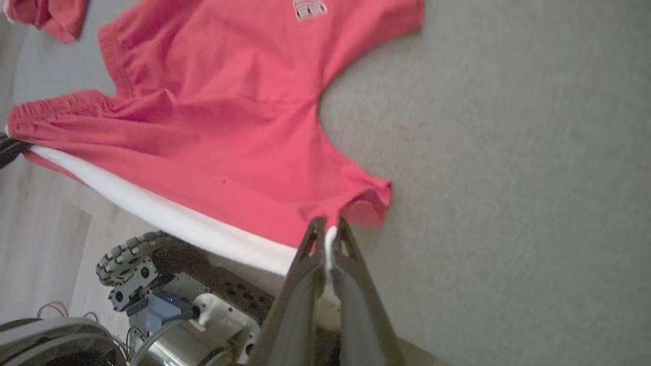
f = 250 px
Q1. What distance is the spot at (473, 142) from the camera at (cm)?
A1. 18.2 cm

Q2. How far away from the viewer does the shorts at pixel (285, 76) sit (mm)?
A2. 237 mm

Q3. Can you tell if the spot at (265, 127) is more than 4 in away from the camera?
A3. yep

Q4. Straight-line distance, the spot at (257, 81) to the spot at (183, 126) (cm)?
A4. 8.9 cm

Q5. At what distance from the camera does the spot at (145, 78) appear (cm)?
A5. 27.2 cm

